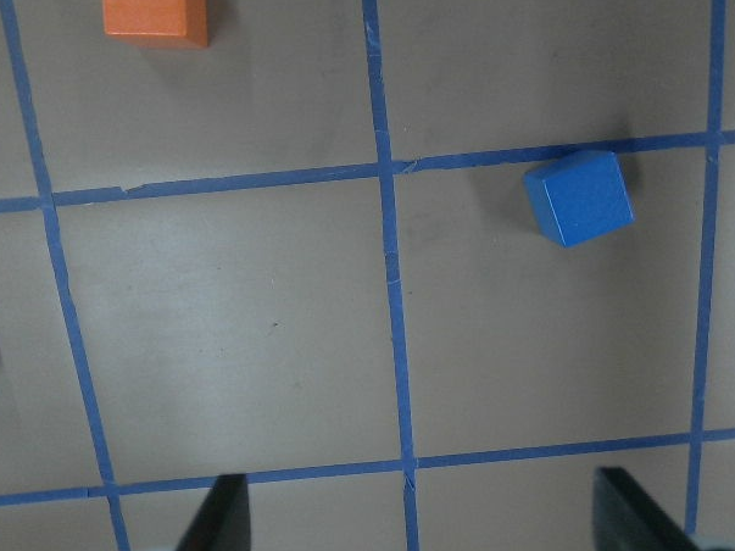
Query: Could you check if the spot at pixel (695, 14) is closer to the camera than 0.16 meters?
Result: no
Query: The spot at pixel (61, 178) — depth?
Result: The camera is 0.412 meters from the spot at pixel (61, 178).
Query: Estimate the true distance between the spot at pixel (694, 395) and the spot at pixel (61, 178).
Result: Roughly 0.516 meters.
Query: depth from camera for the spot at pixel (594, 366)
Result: Close to 0.448 meters.
